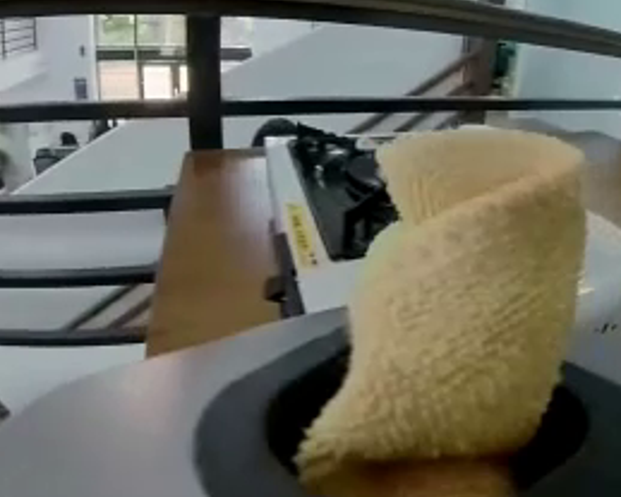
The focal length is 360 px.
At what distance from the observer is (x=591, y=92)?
279.2cm

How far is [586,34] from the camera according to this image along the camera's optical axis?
2.086ft

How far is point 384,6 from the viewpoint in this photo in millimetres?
540

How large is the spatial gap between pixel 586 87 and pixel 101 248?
460.0 cm

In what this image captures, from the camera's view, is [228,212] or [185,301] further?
[228,212]

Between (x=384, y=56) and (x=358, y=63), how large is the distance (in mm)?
183

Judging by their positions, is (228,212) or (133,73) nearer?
(228,212)

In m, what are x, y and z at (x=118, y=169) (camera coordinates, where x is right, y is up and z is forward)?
(-1.152, 0.405, 2.127)

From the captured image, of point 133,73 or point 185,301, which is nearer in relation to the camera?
point 185,301

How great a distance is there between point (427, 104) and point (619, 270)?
59.8 cm

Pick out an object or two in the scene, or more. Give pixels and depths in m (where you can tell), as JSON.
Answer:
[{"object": "cloth", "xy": [461, 286]}, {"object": "stove", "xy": [322, 198], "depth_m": 0.294}]

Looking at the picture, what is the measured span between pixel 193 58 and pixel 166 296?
428 mm

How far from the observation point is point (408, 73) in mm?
2090

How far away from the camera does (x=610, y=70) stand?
2.478 metres

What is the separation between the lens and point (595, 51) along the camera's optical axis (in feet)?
2.249

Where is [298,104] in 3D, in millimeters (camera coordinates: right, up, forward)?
(-31, 263, 650)

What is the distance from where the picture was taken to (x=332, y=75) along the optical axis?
2024 mm

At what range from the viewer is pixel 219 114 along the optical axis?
621 mm
